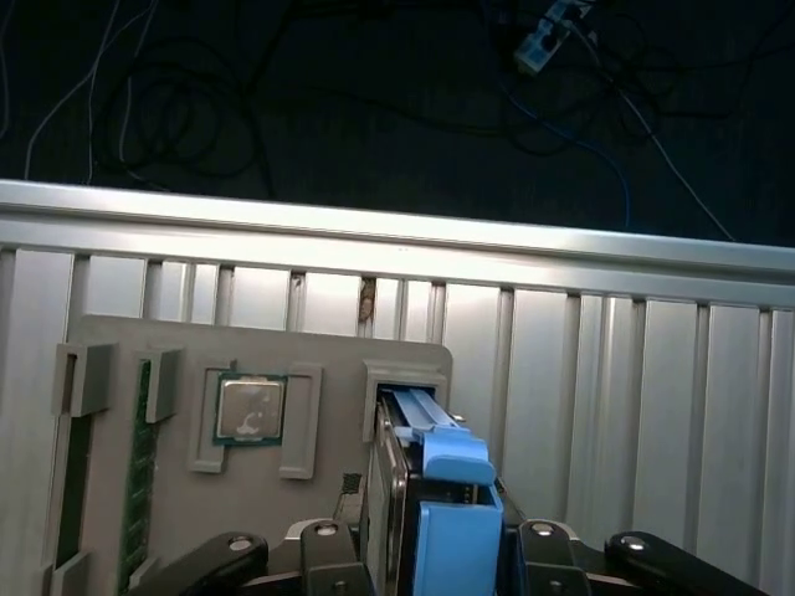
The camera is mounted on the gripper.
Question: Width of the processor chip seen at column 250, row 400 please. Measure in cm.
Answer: 3.2

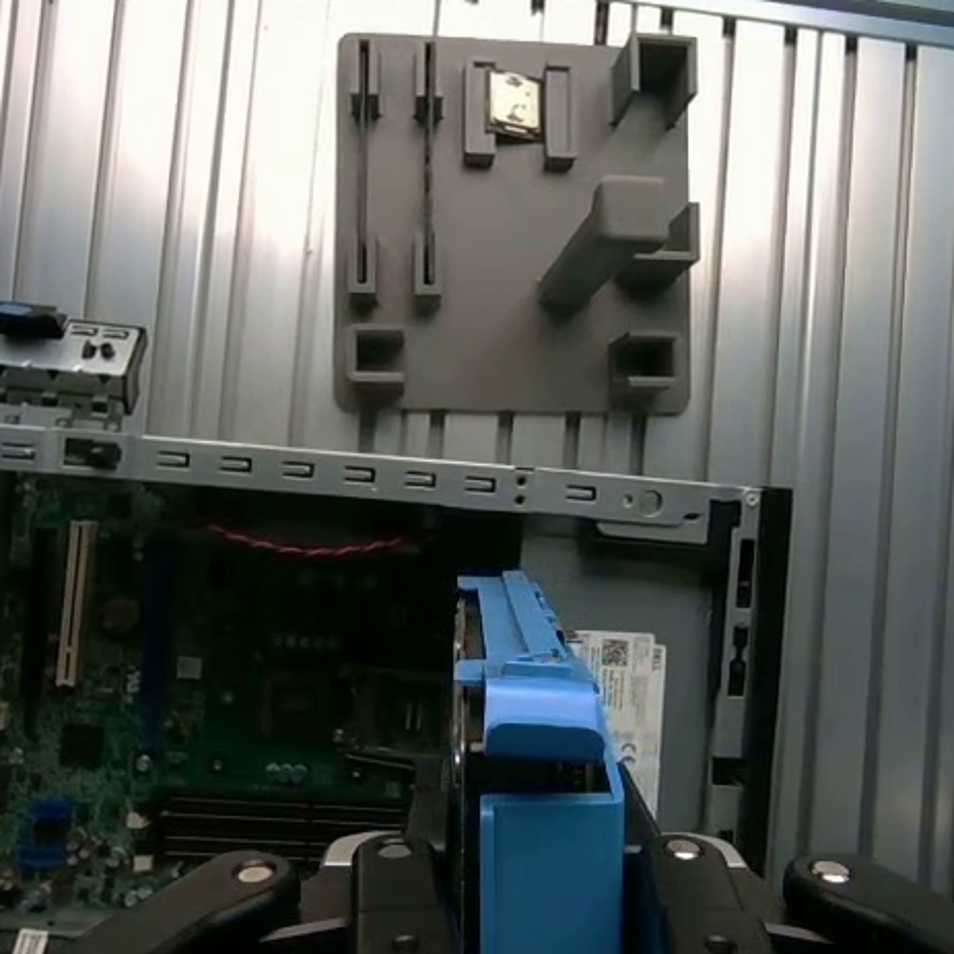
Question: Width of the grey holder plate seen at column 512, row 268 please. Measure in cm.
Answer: 20.2

